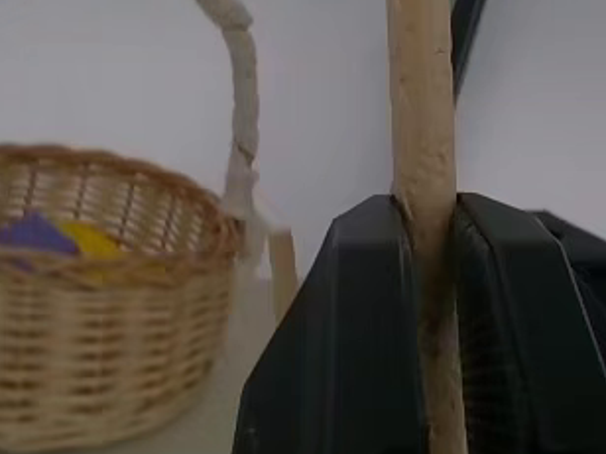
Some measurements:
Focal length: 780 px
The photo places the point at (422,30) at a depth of ten centimetres.
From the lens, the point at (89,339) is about thirty-eight centimetres away.
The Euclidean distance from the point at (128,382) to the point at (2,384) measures six centimetres.
